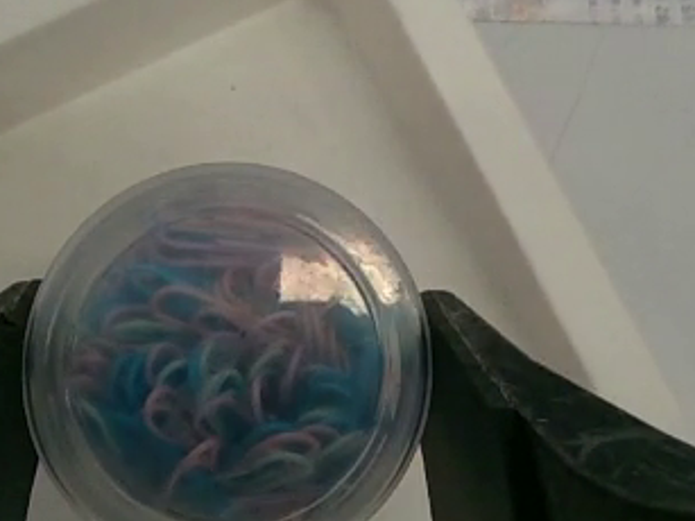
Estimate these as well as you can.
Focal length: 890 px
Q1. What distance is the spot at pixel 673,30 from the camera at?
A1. 0.501 metres.

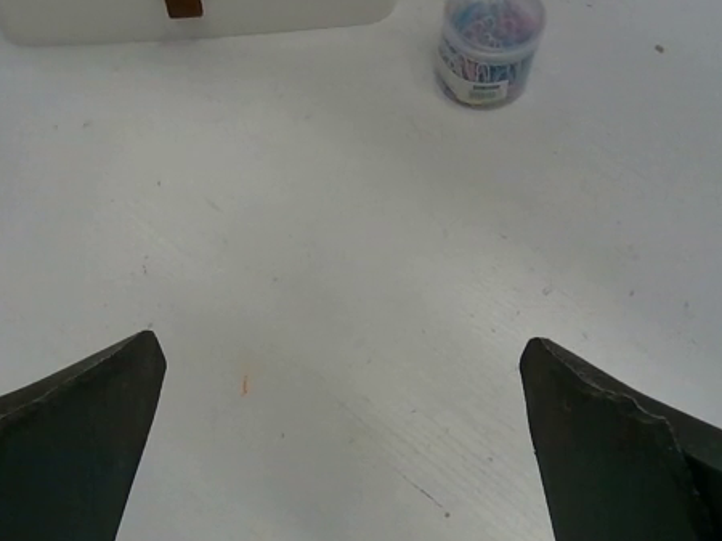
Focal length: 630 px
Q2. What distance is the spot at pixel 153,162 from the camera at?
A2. 0.386 metres.

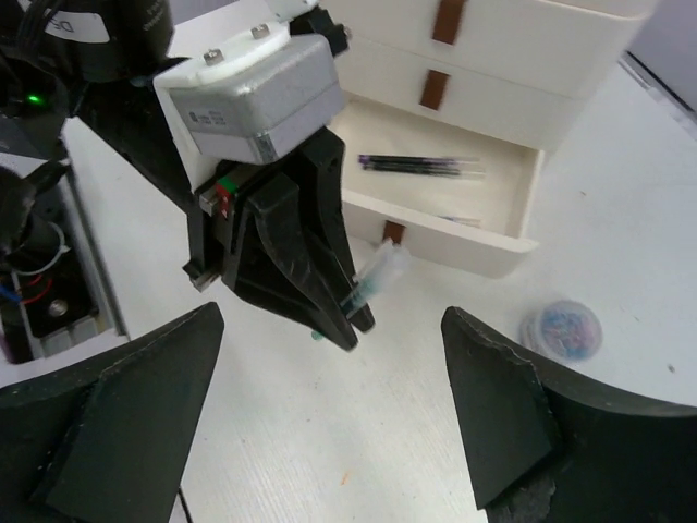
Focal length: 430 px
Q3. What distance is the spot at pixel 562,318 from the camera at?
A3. 0.399 metres.

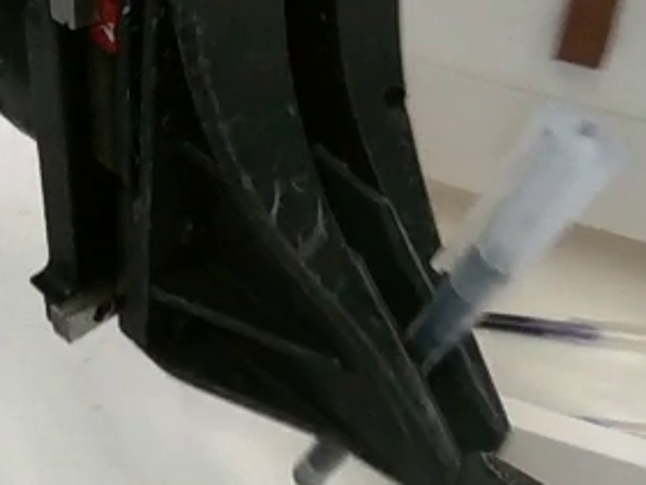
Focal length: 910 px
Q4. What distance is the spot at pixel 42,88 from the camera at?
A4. 0.174 metres.

